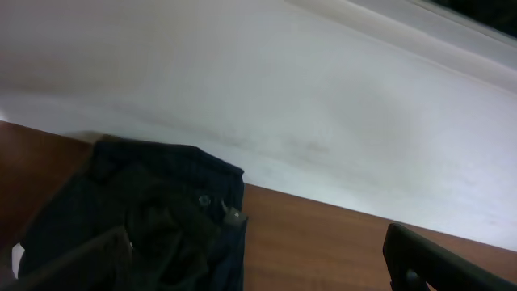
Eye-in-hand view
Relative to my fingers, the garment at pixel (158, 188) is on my left.
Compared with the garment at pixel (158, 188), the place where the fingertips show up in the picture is lower.
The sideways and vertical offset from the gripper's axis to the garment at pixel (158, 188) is 14.4 cm to the left and 14.7 cm down.
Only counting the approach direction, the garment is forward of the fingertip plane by 23.9 cm.
